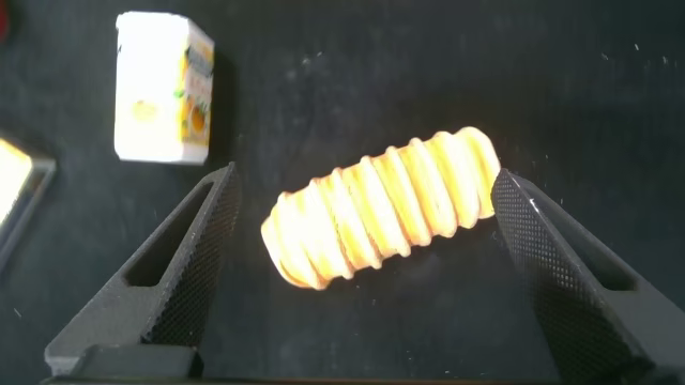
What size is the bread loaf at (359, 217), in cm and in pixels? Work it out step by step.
Physical size ≈ 13.9 cm
Edge pixels: (270, 255), (497, 159)
Apparent size = √((497 - 270)² + (255 - 159)²) = 246 px
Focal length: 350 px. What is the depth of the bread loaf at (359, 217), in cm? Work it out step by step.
Distance from the camera = focal length × physical size / apparent size = 350 × 13.9 / 246 = 19.8 cm
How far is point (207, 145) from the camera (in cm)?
22.7
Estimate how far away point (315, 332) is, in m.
0.23
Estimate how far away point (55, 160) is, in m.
0.24
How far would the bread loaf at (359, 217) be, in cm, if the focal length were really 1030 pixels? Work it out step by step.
Distance from the camera = focal length × physical size / apparent size = 1030 × 13.9 / 246 = 58.2 cm
